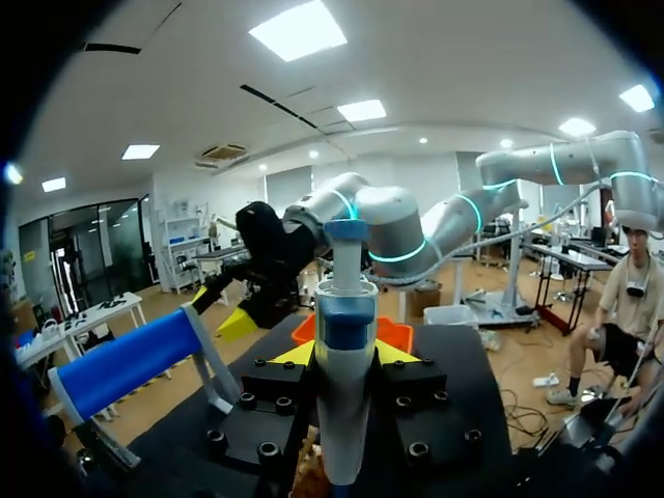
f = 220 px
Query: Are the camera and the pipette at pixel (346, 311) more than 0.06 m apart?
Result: yes
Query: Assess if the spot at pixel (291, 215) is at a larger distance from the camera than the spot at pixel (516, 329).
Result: no
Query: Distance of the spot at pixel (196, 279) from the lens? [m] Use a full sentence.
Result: The spot at pixel (196, 279) appears at a camera distance of 3.81 m.
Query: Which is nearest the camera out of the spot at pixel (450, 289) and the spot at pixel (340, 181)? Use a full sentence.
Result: Looking at the spot at pixel (450, 289) and the spot at pixel (340, 181), what sits nearer the lens is the spot at pixel (340, 181).
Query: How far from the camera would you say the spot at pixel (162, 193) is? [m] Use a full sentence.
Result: The distance from the camera to the spot at pixel (162, 193) comes out to 3.29 m.
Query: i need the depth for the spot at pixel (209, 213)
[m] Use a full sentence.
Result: The image puts the spot at pixel (209, 213) at a depth of 4.51 m.
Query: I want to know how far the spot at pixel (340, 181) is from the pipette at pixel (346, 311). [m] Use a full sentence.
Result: The Euclidean distance from the spot at pixel (340, 181) to the pipette at pixel (346, 311) measures 0.36 m.
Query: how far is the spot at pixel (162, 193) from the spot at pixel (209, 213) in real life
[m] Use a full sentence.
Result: Between the spot at pixel (209, 213) and the spot at pixel (162, 193), the distance is 1.36 m.
